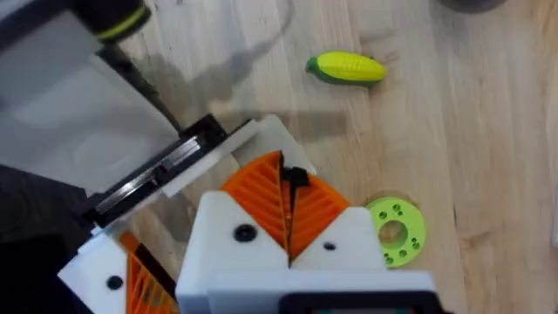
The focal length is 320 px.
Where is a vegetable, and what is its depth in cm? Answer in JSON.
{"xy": [346, 66], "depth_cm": 35.7}
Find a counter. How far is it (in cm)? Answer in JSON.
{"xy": [488, 131], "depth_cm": 41.3}
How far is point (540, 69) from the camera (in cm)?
41.0
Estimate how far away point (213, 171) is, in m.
0.389
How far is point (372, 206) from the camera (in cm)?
39.2
